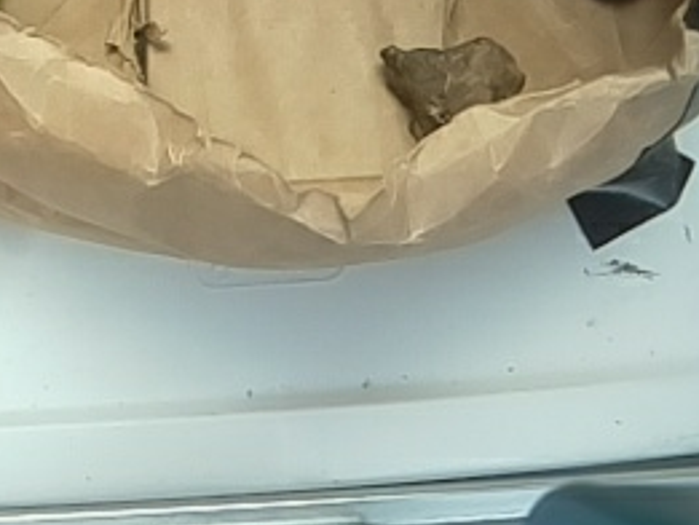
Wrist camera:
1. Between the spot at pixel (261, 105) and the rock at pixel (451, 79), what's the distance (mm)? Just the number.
61
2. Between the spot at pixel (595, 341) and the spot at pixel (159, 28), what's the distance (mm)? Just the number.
179
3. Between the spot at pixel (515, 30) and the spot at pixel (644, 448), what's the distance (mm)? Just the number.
145
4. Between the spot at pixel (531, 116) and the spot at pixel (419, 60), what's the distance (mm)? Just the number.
112
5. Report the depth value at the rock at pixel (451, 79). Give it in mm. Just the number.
280
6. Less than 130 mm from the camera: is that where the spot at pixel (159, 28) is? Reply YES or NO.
NO
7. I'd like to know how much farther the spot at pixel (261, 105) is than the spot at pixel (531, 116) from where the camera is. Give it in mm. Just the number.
115
